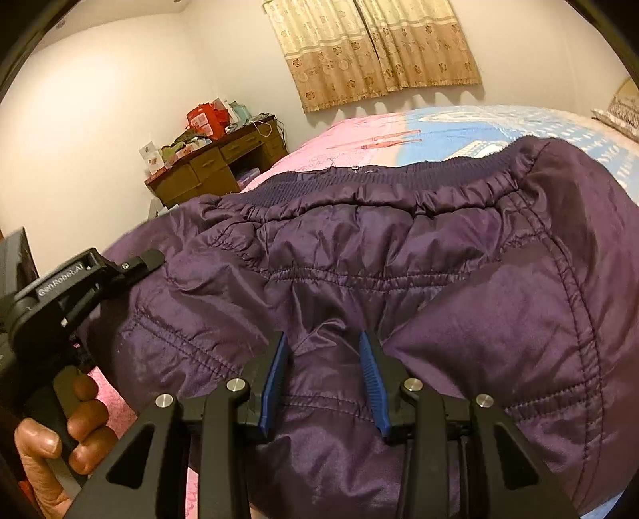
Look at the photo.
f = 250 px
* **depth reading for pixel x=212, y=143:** 52 inches
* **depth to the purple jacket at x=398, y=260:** 5 inches
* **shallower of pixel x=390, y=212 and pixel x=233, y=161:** Pixel x=390, y=212
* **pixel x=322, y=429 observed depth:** 3 inches
